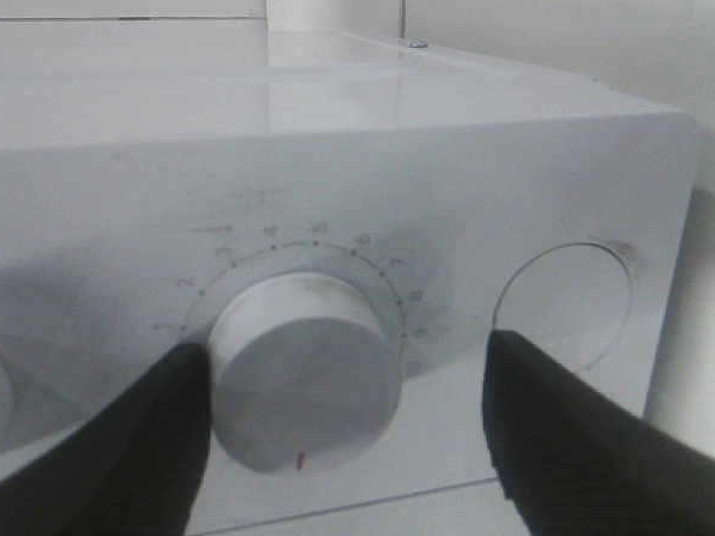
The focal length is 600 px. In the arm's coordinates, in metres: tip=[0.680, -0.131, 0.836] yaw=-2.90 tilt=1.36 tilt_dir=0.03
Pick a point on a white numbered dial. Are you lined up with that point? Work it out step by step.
White numbered dial: at (301, 368)
Spot straight below the gripper: (332, 382)
Gap right in the picture ≈ 0.008 m (as if seen from straight overhead; perspective puts the point's pixel left of the landing spot)
Gap up in the picture ≈ 0.006 m
Picture right, in the arm's axes = (cos(yaw), sin(yaw)) = (cos(-2.90), sin(-2.90)) = (-0.971, -0.239)
Picture up, in the arm's axes = (-sin(yaw), cos(yaw)) = (0.239, -0.971)
Move = gap right · picture right + gap up · picture up = 0.008 · (-0.971, -0.239) + 0.006 · (0.239, -0.971) = (-0.006, -0.008) m
Goal = tip + move = (0.680, -0.131) + (-0.006, -0.008) = (0.674, -0.139) m
Length of the move = √((-0.006)² + (-0.008)²) = 0.010 m
Lined up (within 0.02 m)? 0.010 < 0.02, so yes
